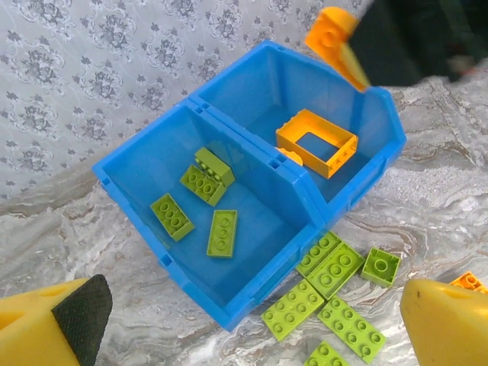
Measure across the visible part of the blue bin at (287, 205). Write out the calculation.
Actual span ≈ 24.4 cm
Opposite edges: (193, 94), (324, 233)
Span in pixels = √((324 - 193)² + (233 - 94)²) = 191 px
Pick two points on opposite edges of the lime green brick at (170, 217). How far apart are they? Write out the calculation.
Actual span ≈ 3.3 cm
Opposite edges: (162, 224), (181, 209)
Span in pixels = √((181 - 162)² + (224 - 209)²) = 24 px
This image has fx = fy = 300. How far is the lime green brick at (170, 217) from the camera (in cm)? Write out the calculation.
Depth = focal length × actual span / span in pixels = 300 × 3.3 / 24 = 41.2 cm
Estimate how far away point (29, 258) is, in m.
0.446
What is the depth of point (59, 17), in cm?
39.7
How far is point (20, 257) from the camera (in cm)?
45.0
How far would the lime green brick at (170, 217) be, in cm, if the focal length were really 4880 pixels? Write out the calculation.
Depth = focal length × actual span / span in pixels = 4880 × 3.3 / 24 = 671.0 cm
